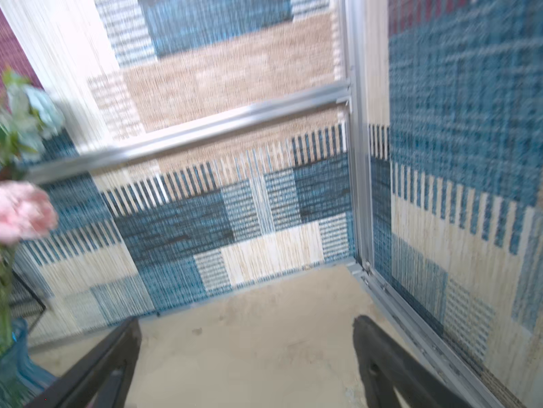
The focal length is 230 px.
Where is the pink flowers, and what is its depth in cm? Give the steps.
Position in the image: (11, 210)
Endpoints: (5, 182), (18, 241)
Apparent span = sqrt((18 - 5)**2 + (241 - 182)**2) = 60 px
Real span ~ 6.6 cm
Distance from the camera = focal length * real span / apparent span = 230 * 6.6 / 60 = 25.3 cm
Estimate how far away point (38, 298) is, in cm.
54.6
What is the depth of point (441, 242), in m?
0.355
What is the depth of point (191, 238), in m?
0.559
